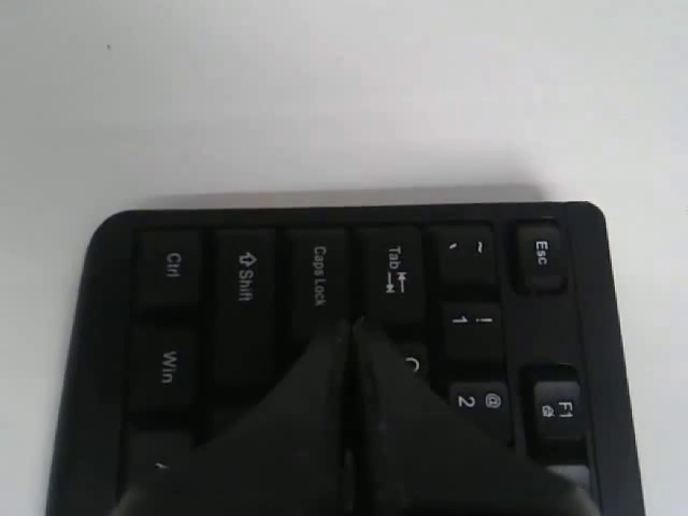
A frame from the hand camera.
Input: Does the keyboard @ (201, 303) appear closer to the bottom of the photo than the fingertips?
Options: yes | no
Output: no
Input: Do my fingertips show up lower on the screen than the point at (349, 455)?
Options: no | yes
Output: no
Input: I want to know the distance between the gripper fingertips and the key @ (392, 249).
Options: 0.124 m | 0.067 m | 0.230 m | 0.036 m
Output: 0.036 m
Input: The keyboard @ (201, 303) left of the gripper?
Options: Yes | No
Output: Yes
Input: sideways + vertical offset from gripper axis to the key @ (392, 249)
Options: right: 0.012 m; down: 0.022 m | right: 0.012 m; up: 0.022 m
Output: right: 0.012 m; up: 0.022 m
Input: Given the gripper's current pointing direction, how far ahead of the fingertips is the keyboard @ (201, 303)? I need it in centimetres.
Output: 2.0 cm
